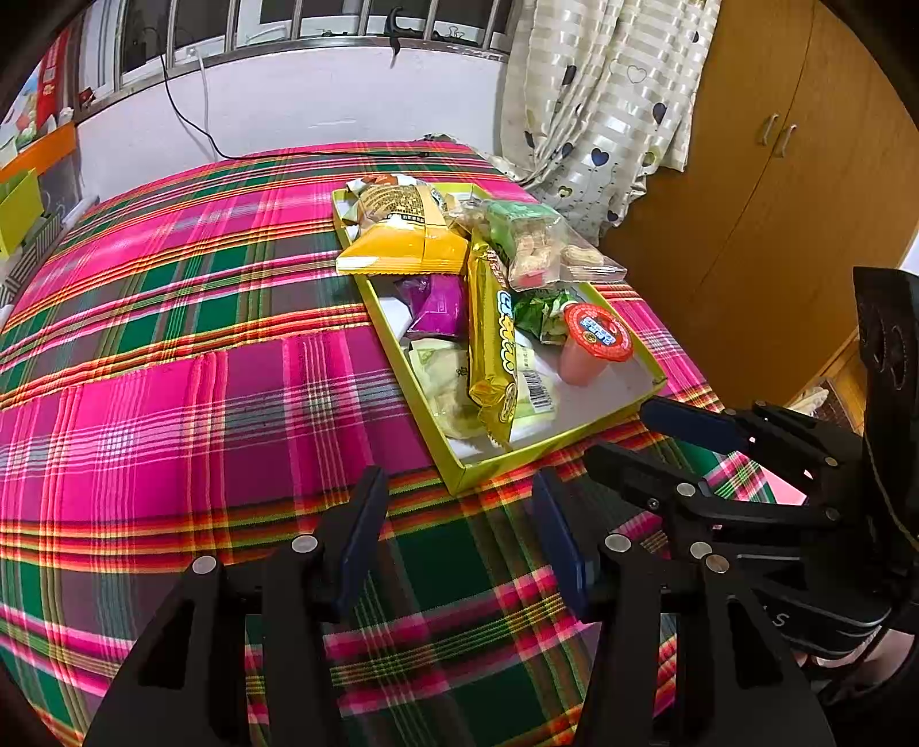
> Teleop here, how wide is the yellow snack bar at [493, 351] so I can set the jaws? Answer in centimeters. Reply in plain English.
The real-world width of the yellow snack bar at [493, 351] is close to 2.2 cm.
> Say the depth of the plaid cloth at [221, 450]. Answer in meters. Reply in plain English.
Seen from the camera, the plaid cloth at [221, 450] lies at a depth of 0.156 m.
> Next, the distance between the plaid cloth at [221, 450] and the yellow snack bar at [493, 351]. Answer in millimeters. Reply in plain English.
The actual distance between the plaid cloth at [221, 450] and the yellow snack bar at [493, 351] is close to 150 mm.
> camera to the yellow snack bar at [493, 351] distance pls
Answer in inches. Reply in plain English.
Along the camera's viewing axis, the yellow snack bar at [493, 351] is 6.4 in out.
